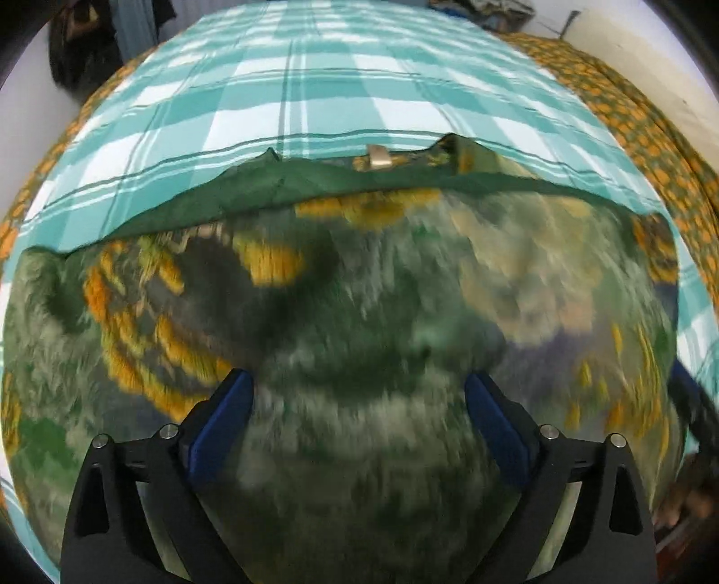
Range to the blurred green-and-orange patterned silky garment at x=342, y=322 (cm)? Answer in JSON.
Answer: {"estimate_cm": 11.7}
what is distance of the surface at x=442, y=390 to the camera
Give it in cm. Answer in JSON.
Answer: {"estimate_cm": 11.1}
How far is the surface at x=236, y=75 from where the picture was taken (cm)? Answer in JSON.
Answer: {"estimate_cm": 26.4}
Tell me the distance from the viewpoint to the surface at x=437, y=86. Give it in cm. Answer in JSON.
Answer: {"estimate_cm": 29.6}
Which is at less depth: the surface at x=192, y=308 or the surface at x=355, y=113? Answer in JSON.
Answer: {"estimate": "surface at x=192, y=308"}
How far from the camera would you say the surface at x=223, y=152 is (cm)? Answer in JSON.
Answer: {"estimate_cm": 20.1}
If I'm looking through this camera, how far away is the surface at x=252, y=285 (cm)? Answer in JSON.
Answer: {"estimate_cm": 11.9}
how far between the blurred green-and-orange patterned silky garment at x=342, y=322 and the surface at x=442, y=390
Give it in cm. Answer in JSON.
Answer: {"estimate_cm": 5.3}
